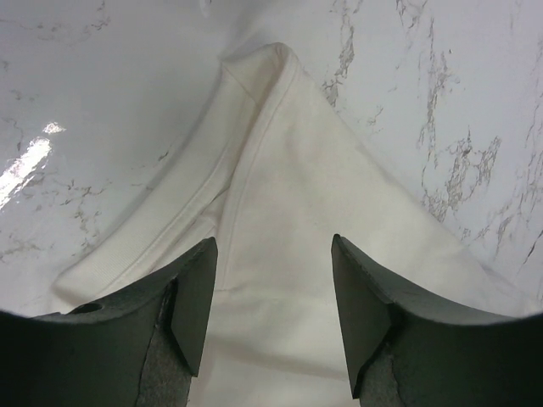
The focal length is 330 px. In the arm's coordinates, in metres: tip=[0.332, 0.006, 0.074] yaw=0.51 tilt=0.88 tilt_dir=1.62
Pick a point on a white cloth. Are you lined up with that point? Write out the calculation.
White cloth: at (272, 177)
Going straight down, the gripper lands at: (230, 227)
Gap right in the image ≈ 0.025 m
Gap up in the image ≈ 0.028 m
Image right, in the arm's axes = (cos(yaw), sin(yaw)) = (cos(0.51), sin(0.51)) = (0.873, 0.488)
Image up, in the arm's axes = (-sin(yaw), cos(yaw)) = (-0.488, 0.873)
Move = gap right × image right + gap up × image up = 0.025 × (0.873, 0.488) + 0.028 × (-0.488, 0.873) = (0.008, 0.037) m
Goal = tip + move = (0.332, 0.006) + (0.008, 0.037) = (0.340, 0.043) m
Length of the move = √(0.008² + 0.037²) = 0.038 m
Lined up (within 0.02 m)? 0.038 ≥ 0.02, so no
